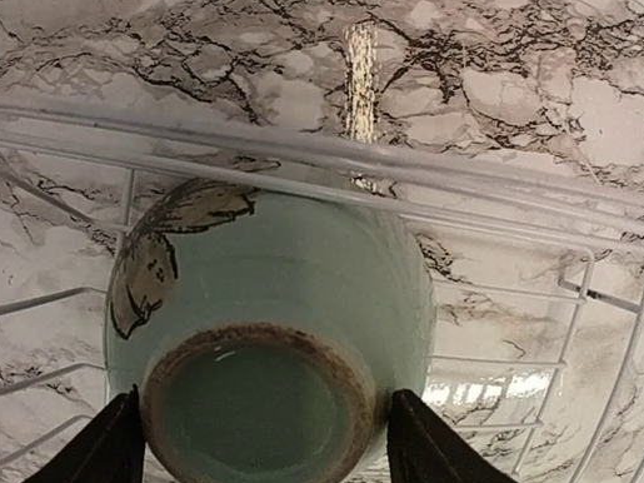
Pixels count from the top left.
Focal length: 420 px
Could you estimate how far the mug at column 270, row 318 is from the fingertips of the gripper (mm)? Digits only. 30
